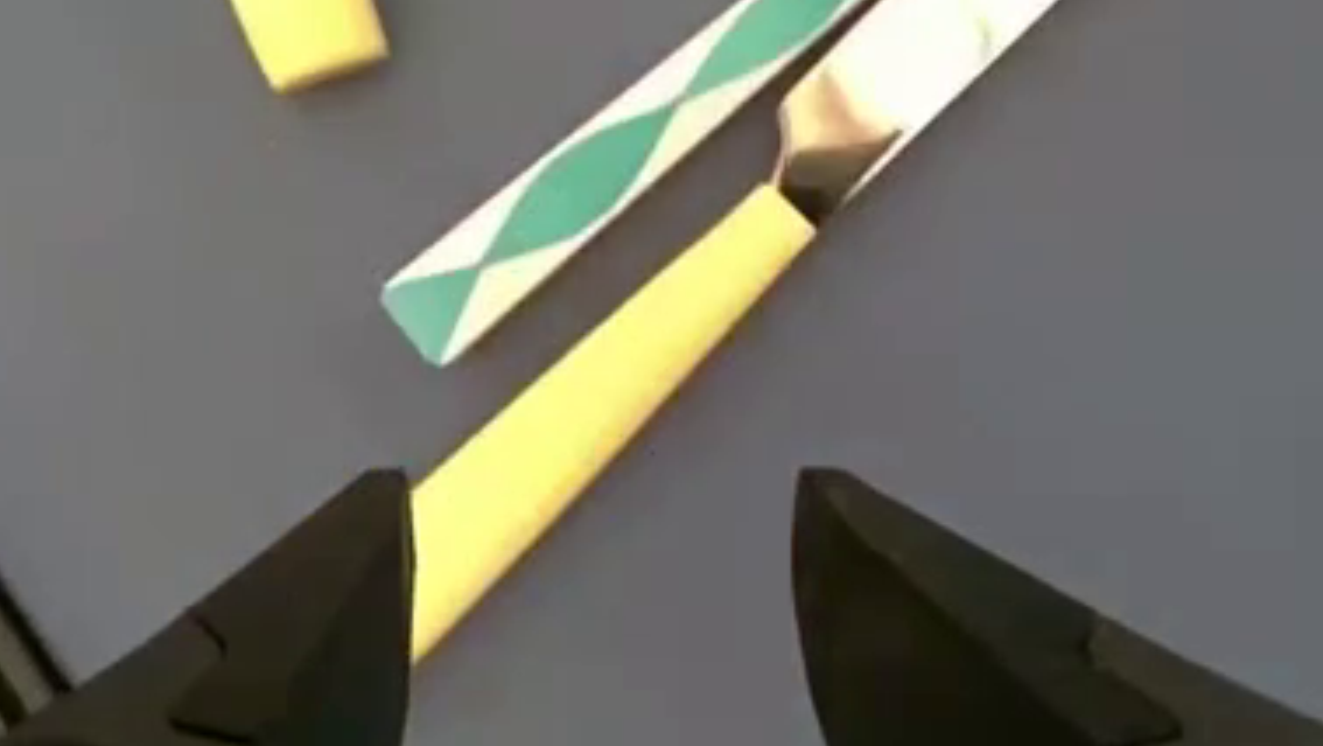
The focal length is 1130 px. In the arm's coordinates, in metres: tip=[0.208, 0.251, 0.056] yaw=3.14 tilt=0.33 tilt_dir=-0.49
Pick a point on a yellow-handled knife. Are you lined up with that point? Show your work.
Yellow-handled knife: at (596, 394)
Going straight down, the gripper lands at: (693, 396)
Offset right in the picture ≈ -0.013 m
Offset up in the picture ≈ 0.001 m
Picture right, in the arm's axes = (cos(yaw), sin(yaw)) = (cos(3.14), sin(3.14)) = (-1.000, 0.002)
Picture up, in the arm's axes = (-sin(yaw), cos(yaw)) = (-0.002, -1.000)
Move = offset right * picture right + offset up * picture up = -0.013 * (-1.000, 0.002) + 0.001 * (-0.002, -1.000) = (0.013, -0.001) m
New position = tip + move = (0.208, 0.251) + (0.013, -0.001) = (0.221, 0.250) m
Length of the move = sqrt(0.013^2 + (-0.001)^2) = 0.013 m
Lined up (within 0.02 m)? 0.013 < 0.02, so yes
